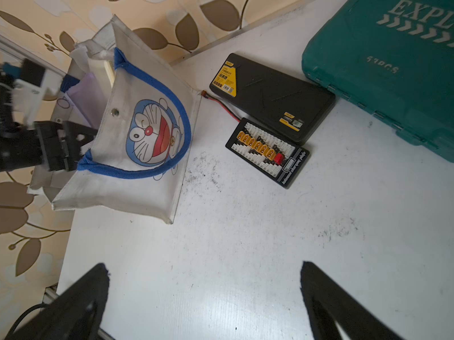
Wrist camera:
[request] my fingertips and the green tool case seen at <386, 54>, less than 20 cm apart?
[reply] no
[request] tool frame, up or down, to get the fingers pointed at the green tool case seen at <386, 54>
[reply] up
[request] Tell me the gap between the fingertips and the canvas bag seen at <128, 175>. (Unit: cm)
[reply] 24 cm
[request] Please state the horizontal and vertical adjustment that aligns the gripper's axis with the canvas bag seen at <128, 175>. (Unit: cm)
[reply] 12 cm to the left, 6 cm down
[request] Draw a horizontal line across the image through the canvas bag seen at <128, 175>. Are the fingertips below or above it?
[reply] below
